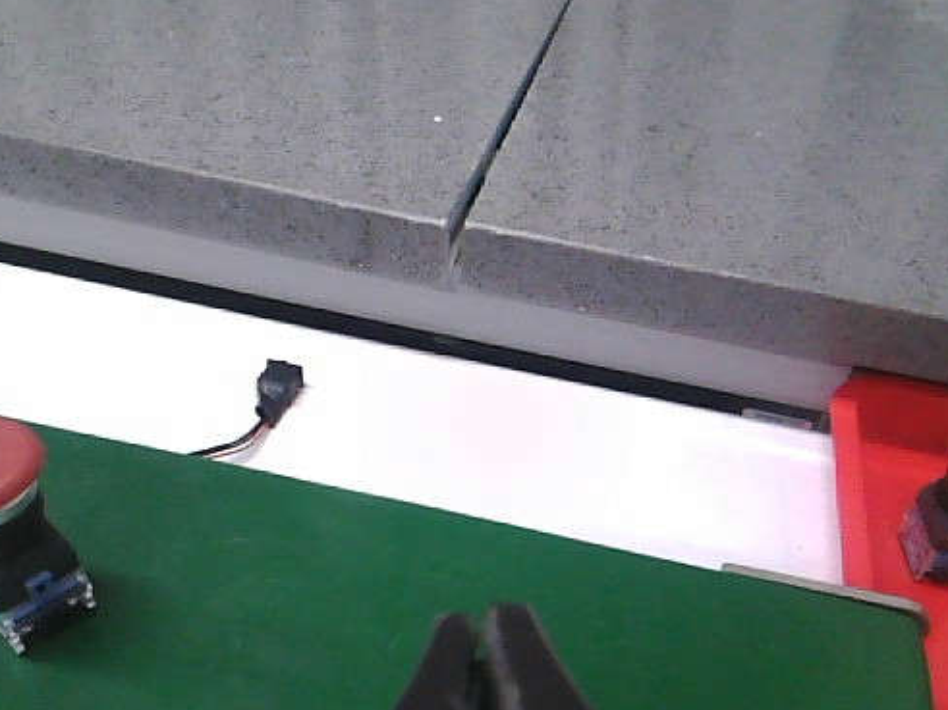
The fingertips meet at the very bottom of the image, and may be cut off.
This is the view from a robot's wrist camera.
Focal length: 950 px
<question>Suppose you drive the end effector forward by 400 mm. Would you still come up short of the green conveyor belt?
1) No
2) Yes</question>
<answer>1</answer>
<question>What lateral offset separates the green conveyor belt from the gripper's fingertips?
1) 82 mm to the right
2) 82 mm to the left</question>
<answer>2</answer>
